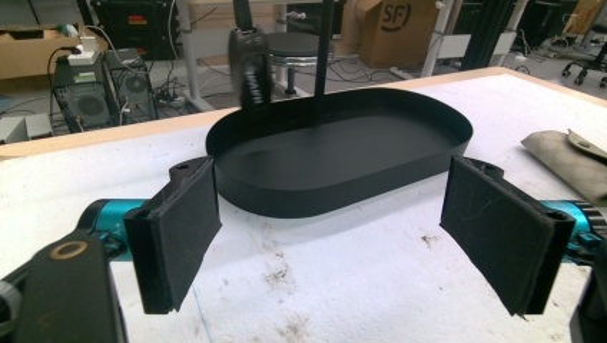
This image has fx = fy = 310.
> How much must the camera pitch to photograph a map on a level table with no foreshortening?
roughly 56 degrees
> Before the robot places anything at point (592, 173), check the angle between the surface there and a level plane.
roughly 19 degrees
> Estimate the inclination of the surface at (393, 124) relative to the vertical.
roughly 87 degrees
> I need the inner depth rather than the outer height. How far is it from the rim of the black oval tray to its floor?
roughly 1.1 inches
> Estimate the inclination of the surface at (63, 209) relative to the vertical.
roughly 90 degrees
